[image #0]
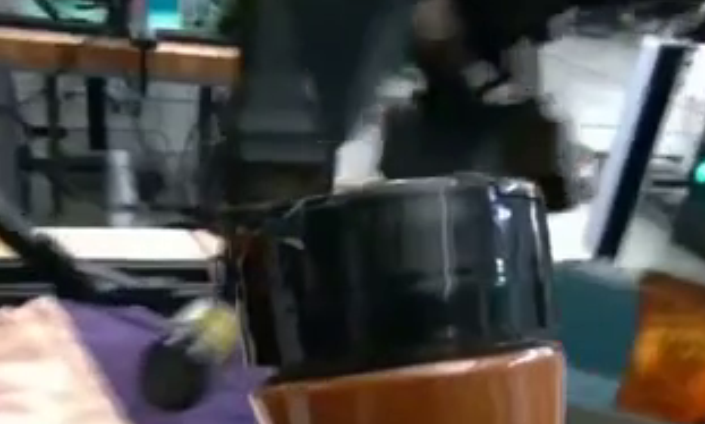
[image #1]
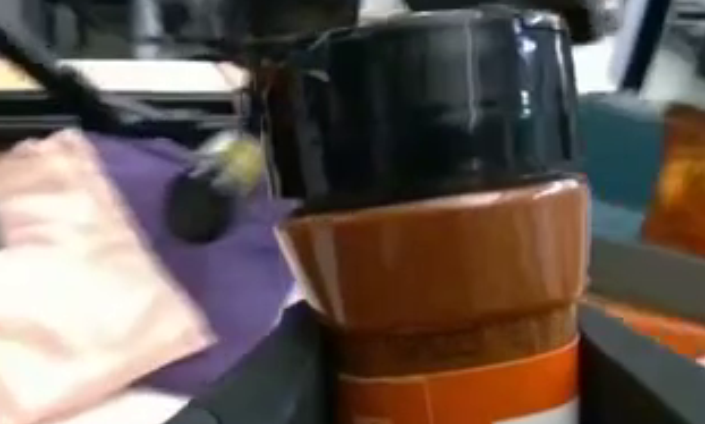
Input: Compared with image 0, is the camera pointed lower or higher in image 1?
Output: Lower
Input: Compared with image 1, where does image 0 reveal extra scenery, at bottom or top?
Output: Top
